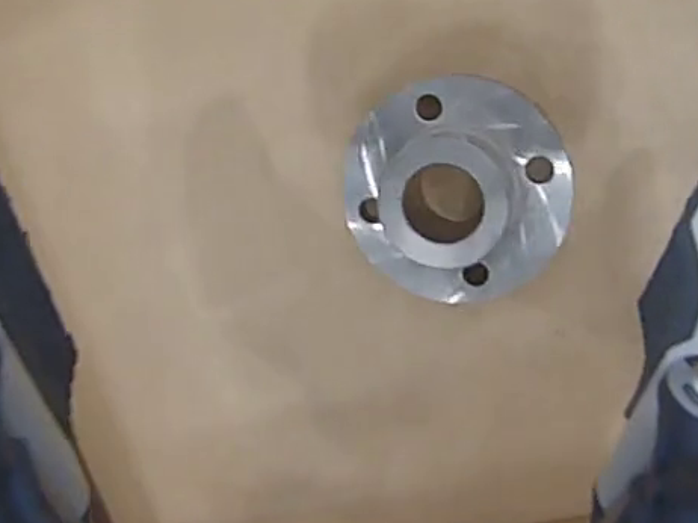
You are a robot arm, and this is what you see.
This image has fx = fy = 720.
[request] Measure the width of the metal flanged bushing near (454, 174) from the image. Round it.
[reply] Best guess: 0.05 metres.
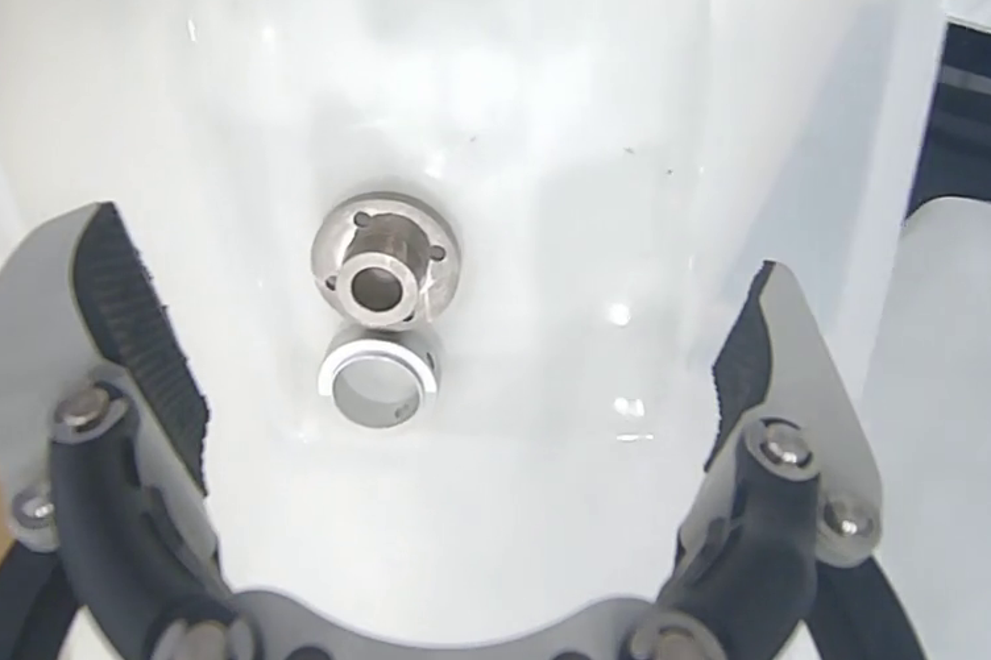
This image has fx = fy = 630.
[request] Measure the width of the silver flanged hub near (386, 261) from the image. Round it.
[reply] Best guess: 0.06 metres.
